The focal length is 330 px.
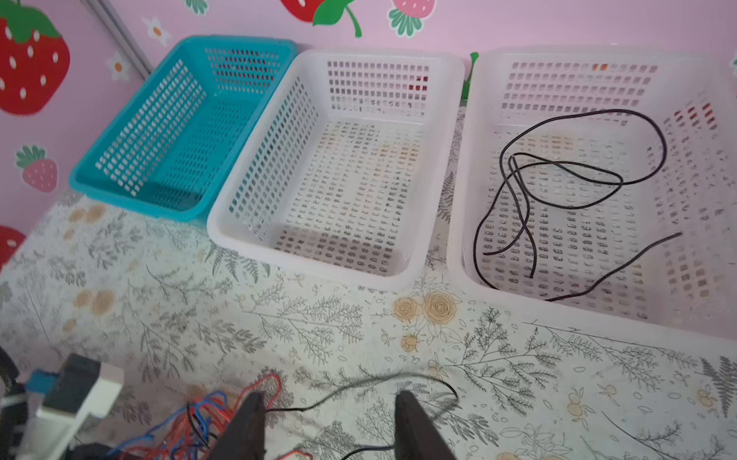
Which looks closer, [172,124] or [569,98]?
[569,98]

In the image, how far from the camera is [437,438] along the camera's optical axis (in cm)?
7.7

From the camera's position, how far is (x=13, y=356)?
427mm

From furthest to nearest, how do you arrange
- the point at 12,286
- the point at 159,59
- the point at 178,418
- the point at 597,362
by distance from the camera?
the point at 159,59 → the point at 12,286 → the point at 597,362 → the point at 178,418

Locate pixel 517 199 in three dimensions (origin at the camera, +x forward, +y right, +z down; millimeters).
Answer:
(460, 194, -38)

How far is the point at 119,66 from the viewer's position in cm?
69.5

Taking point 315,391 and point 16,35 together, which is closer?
point 315,391

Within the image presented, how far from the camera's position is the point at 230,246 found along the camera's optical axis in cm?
36.4

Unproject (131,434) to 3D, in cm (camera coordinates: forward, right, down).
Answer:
(37.1, -29.1, 23.5)

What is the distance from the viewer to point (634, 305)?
1.312 feet

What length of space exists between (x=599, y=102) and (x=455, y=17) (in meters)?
0.229

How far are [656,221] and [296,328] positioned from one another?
453 millimetres

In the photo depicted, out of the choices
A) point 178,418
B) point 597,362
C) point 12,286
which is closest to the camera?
point 178,418

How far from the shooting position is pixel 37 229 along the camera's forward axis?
0.538m

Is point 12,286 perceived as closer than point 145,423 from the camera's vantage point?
No

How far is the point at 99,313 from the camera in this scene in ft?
1.478

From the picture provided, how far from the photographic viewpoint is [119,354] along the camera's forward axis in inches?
16.49

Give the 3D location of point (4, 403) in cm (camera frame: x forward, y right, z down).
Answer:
(20.6, -26.2, 11.8)

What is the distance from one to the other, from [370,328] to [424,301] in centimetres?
7.4

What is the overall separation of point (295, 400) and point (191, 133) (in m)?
0.509

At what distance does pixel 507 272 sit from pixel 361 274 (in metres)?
0.200

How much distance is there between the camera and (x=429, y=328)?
40.7 cm

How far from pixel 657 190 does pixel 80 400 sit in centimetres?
63.7
